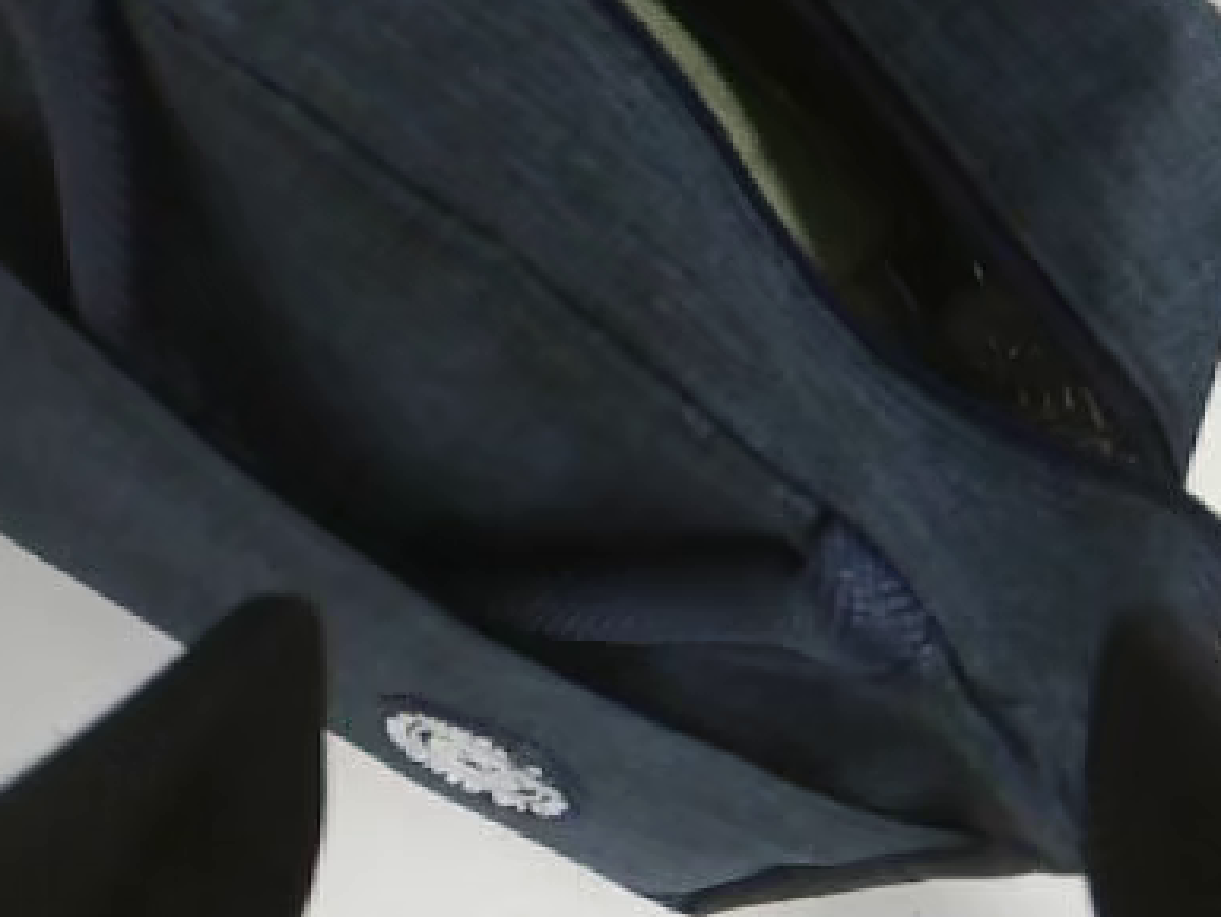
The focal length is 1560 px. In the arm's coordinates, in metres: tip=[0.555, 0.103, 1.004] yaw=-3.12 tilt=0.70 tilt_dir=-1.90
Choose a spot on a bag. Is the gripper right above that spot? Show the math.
Bag: at (458, 188)
Where the gripper would land: (459, 710)
Gap right in the image ≈ -0.017 m
Gap up in the image ≈ 0.055 m
Image right, in the arm's axes = (cos(yaw), sin(yaw)) = (cos(-3.12), sin(-3.12)) = (-1.000, -0.022)
Image up, in the arm's axes = (-sin(yaw), cos(yaw)) = (0.022, -1.000)
Move = gap right × image right + gap up × image up = -0.017 × (-1.000, -0.022) + 0.055 × (0.022, -1.000) = (0.018, -0.055) m
Goal = tip + move = (0.555, 0.103) + (0.018, -0.055) = (0.573, 0.048) m
Distance to move = √(0.018² + (-0.055)²) = 0.058 m
Lined up (within 0.02 m)? 0.058 ≥ 0.02, so no
